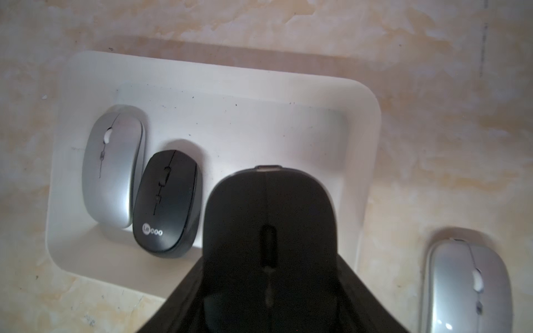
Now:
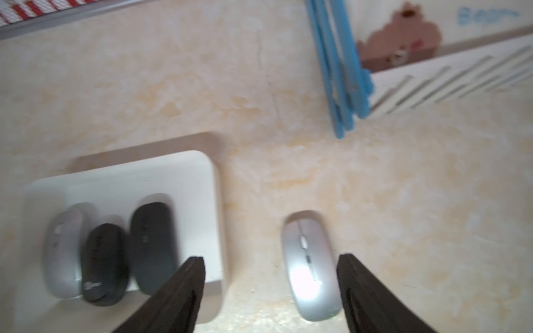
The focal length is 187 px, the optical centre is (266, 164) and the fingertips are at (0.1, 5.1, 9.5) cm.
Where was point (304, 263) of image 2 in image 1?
[468, 310]
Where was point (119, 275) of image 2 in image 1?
[186, 227]
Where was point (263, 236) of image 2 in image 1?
[393, 242]
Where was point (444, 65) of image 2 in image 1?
out of view
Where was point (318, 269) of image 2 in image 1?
[486, 327]
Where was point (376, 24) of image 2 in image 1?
out of view
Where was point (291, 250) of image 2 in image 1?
[452, 285]
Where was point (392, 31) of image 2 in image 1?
out of view
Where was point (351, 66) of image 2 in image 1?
out of view
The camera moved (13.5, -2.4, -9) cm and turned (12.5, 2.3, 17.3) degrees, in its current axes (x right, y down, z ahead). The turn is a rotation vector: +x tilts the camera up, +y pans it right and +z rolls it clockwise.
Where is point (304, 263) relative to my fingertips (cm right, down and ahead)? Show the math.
In image 1: (468, 310)
Lens distortion: small
Without the rotation = (468, 310) rotated by (-12.5, -2.3, -17.3) degrees = (530, 297)
Disparity in x = 530 - 304 = 226 px
Pixels from centre = 530 - 266 = 264 px
Depth = (focal length × move right - pixels from centre × move ahead) / disparity = (187 × 13.5 - 264 × (-9)) / 226 = (2524.5 - (-2376)) / 226 = 4900.5 / 226 = 21.7 cm
Right of the camera ≈ 4.4 cm
Down from the camera ≈ 10.8 cm
Offset = (right, down, depth) - fingertips = (4.4, 10.8, 21.7) - (0.1, 5.1, 9.5) = (4.3, 5.7, 12.2) cm
Would closing now pinch that exact spot? no
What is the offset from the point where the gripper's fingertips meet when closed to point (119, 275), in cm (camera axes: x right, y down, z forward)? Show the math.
In image 1: (186, 227)
Lens distortion: small
Without the rotation = (186, 227) rotated by (-12.5, -2.3, -17.3) degrees = (199, 304)
Disparity in x = 199 - 119 = 80 px
Pixels from centre = 199 - 266 = -67 px
Depth = (focal length × move right - pixels from centre × move ahead) / disparity = (187 × 13.5 - (-67) × (-9)) / 80 = (2524.5 - 603) / 80 = 1921.5 / 80 = 24.0 cm
Right of the camera ≈ -19.0 cm
Down from the camera ≈ 13.4 cm
Offset = (right, down, depth) - fingertips = (-19.0, 13.4, 24.0) - (0.1, 5.1, 9.5) = (-19.1, 8.3, 14.5) cm
Would closing now pinch that exact spot? no
